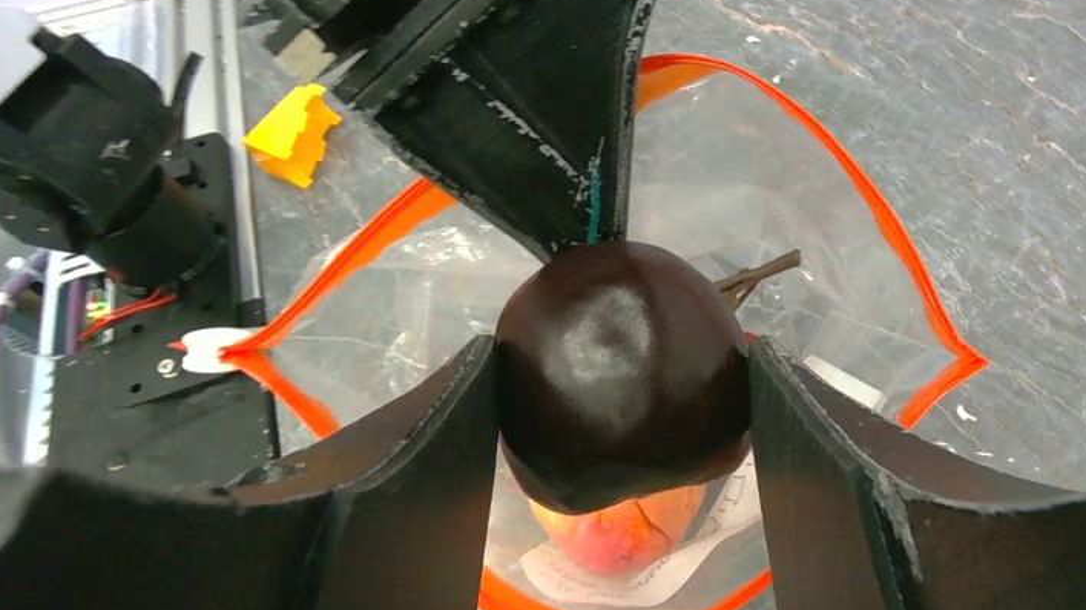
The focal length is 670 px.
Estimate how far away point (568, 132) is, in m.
0.155
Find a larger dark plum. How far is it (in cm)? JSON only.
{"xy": [621, 347], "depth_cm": 13.1}
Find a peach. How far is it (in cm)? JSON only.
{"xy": [612, 540], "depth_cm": 20.7}
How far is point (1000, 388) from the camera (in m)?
0.361
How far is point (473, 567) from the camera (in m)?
0.112
